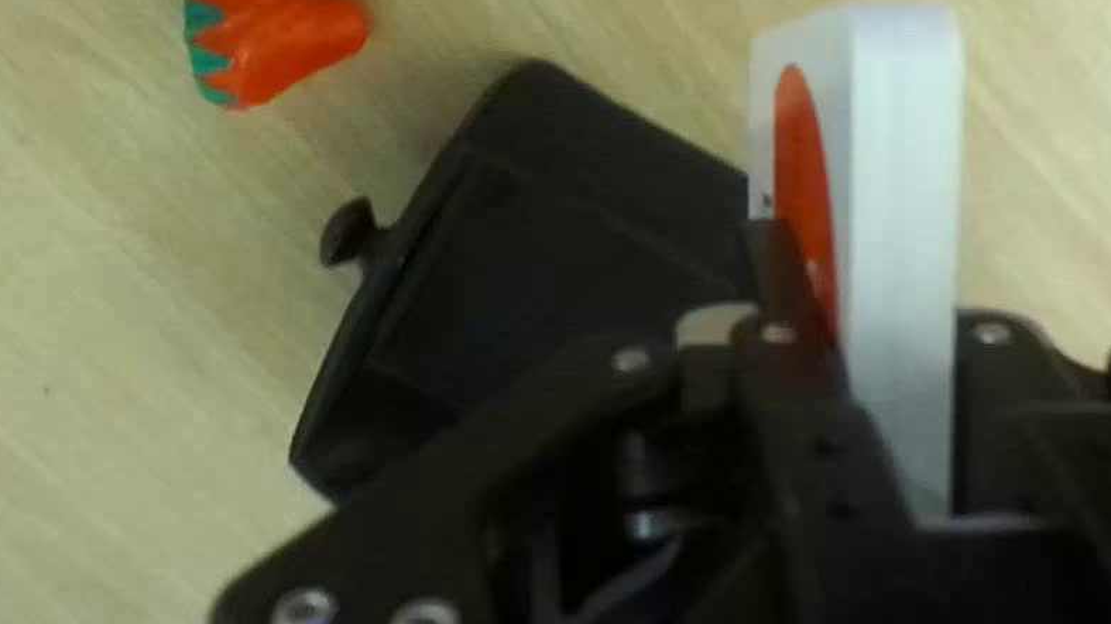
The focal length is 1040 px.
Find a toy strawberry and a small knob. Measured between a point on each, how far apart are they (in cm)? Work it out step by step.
Toy strawberry: at (274, 28), depth ~ 29.5 cm
Small knob: at (350, 232), depth ~ 33.1 cm
Difference in the image plane ~ 6.1 cm
Depth difference = 33.1 - 29.5 = 3.6 cm
Total distance = sqrt(difference in the image plane**2 + depth difference**2) = sqrt(6.1**2 + 3.6**2) = 7.1 cm
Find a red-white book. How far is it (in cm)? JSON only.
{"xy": [908, 177], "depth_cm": 11.8}
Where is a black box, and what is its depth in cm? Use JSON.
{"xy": [554, 260], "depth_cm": 34.5}
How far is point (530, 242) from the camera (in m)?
0.343
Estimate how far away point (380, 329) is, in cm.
36.0
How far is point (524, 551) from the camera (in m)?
0.098
